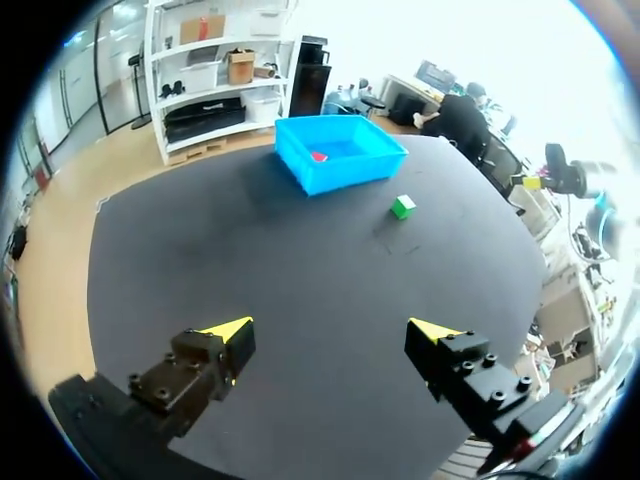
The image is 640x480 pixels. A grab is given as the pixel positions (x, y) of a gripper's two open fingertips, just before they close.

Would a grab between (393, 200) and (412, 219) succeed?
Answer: Yes

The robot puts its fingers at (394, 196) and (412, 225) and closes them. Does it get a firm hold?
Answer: Yes

